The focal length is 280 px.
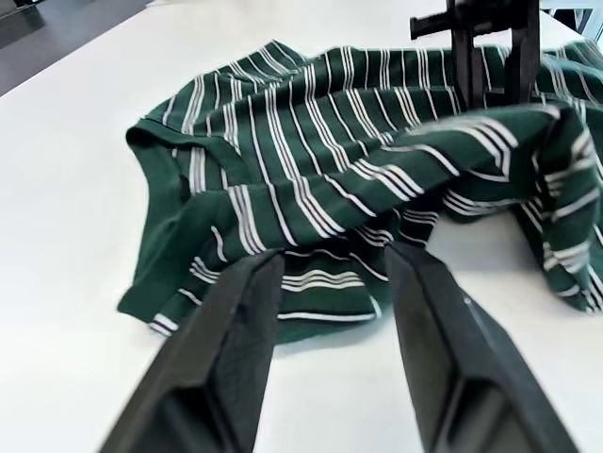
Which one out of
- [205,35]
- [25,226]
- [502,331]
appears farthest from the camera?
[205,35]

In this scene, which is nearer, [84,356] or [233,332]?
[233,332]

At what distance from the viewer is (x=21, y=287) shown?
0.196m

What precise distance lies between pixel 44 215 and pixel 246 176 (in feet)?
0.560

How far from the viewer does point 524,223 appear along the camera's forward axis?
195mm

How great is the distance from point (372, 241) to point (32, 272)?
0.793ft

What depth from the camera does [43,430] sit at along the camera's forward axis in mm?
143

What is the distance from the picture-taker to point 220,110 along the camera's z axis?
28.6cm

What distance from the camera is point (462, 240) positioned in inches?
7.77

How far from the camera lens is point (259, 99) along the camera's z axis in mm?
287

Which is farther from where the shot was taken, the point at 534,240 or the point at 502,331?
the point at 534,240

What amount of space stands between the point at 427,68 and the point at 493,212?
17.9 centimetres

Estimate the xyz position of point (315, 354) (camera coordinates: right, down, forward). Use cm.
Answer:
(0.1, 6.2, 15.8)

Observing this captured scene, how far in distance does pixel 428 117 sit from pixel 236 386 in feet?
0.912

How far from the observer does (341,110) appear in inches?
10.90

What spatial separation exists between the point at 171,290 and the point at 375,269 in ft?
0.421

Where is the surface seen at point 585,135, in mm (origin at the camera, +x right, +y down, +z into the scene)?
(154, -60, 158)

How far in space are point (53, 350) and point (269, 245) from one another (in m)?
0.142

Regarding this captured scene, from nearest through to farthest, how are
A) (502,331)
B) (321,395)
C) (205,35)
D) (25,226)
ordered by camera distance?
(502,331) < (321,395) < (25,226) < (205,35)

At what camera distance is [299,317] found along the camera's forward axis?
0.523 ft

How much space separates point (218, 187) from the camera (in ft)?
0.747

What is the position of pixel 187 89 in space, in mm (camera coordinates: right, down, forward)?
(-140, -171, 319)
